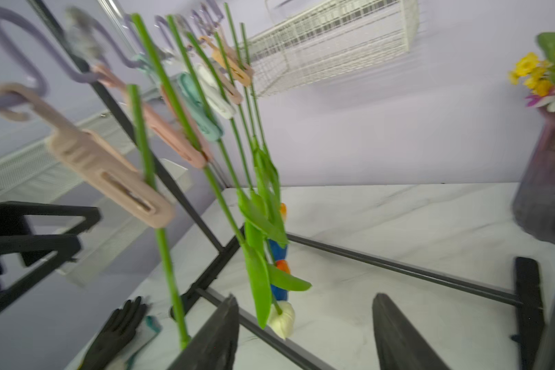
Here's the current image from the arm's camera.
Operator: How far apart are the fingertips and the purple vase at pixel (548, 204)? Report lengths in mm.
Robot: 431
